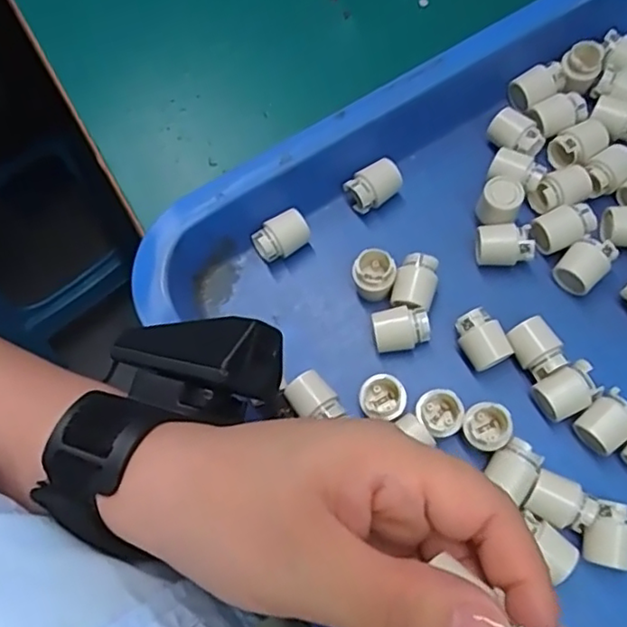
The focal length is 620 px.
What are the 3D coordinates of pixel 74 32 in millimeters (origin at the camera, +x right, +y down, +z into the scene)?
(-217, -255, 565)

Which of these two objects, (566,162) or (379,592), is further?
(566,162)

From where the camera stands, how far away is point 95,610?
178 millimetres

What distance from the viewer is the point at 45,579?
17.6 centimetres

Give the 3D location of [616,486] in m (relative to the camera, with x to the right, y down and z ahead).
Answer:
(0.138, 0.079, 0.284)

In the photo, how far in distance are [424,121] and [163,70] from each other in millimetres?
390

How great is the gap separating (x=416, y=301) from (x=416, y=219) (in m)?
0.061

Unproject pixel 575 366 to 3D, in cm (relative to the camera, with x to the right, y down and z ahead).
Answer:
(12.2, 2.5, 29.1)

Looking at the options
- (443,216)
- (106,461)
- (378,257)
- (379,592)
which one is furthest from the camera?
(443,216)

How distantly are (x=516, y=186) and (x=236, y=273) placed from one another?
15.3 cm

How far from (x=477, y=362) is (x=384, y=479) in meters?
0.137

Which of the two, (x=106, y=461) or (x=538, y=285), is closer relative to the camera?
(x=106, y=461)

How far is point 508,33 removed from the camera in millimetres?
336

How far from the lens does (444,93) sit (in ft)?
1.108

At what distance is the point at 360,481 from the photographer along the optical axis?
17.5 cm

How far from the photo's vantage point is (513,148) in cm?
33.6

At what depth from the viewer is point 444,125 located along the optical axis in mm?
351

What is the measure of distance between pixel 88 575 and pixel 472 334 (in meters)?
0.193

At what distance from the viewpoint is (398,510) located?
0.579 ft

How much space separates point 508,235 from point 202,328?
6.47 inches

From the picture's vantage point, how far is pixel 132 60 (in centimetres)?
61.6

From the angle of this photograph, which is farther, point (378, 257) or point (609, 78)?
point (609, 78)

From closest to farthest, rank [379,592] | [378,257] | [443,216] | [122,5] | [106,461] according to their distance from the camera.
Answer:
[379,592] → [106,461] → [378,257] → [443,216] → [122,5]
